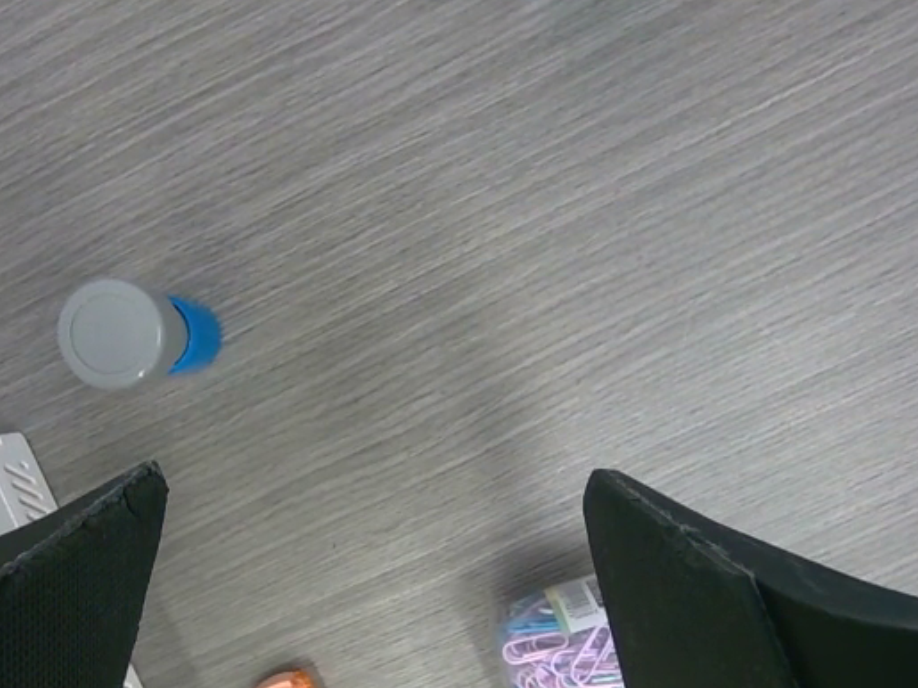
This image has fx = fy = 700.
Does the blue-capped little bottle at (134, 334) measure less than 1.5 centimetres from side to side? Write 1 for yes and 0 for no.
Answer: 0
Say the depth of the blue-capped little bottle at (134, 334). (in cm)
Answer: 20 centimetres.
